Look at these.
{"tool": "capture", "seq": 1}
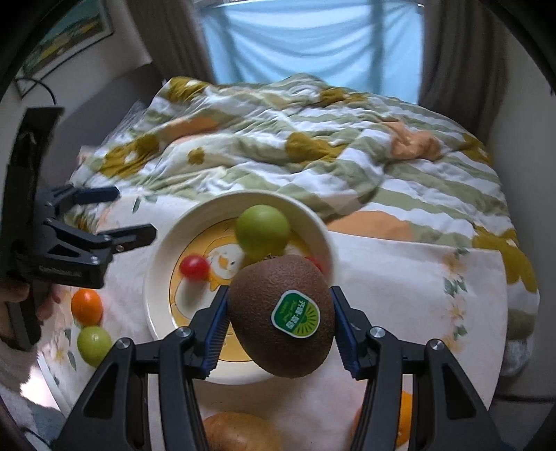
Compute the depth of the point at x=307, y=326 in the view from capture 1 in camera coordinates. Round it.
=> 8 cm
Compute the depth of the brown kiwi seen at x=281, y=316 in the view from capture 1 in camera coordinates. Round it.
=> 8 cm
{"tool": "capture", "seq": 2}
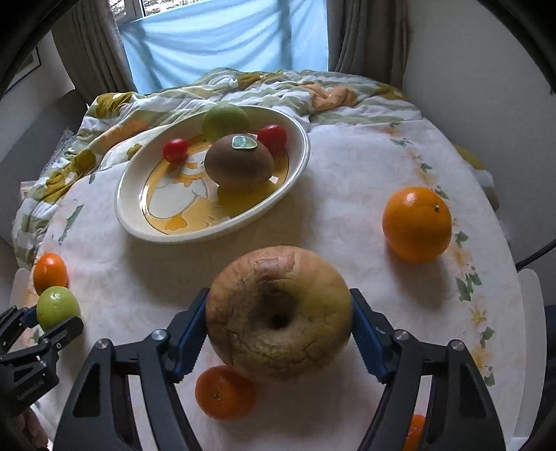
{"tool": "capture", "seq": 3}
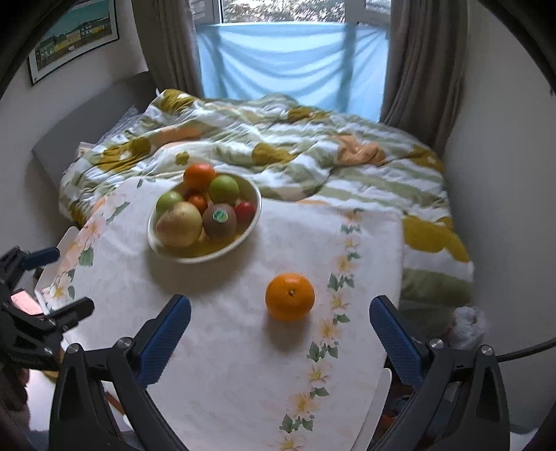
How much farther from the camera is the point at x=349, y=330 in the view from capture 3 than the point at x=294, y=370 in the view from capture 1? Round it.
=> 16 cm
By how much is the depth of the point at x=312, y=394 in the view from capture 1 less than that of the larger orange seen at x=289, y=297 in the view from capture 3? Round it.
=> 8 cm
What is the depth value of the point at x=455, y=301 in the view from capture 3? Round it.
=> 36 cm
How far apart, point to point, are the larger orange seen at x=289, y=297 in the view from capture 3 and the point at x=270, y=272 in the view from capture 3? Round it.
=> 7 cm
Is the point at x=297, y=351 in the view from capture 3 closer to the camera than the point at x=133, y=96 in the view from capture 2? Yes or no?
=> Yes
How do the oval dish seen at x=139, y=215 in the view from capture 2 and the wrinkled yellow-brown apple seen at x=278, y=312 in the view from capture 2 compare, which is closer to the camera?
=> The wrinkled yellow-brown apple
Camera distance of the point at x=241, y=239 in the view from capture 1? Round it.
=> 20 cm
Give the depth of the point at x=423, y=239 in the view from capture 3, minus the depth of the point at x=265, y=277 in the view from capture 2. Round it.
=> 34 cm
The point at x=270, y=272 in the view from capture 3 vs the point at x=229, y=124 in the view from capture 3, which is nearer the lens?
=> The point at x=270, y=272 in the view from capture 3
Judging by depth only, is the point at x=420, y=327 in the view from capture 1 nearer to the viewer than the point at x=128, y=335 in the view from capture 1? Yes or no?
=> Yes
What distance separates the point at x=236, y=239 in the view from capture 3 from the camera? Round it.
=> 32 cm
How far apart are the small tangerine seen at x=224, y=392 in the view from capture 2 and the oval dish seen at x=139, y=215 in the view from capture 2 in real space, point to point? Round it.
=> 17 cm
